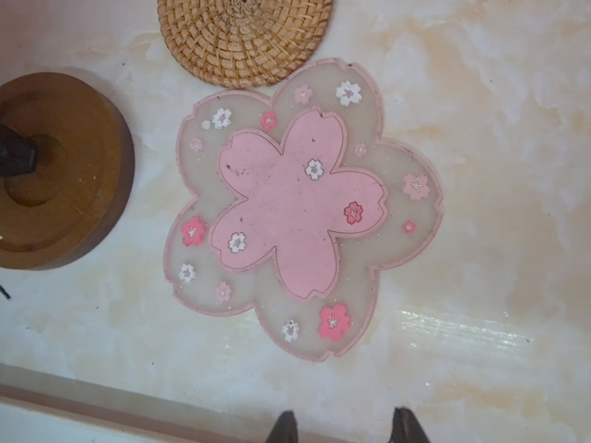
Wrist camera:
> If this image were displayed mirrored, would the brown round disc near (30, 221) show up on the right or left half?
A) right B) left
A) right
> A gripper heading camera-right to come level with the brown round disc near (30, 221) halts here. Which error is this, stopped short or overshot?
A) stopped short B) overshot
B) overshot
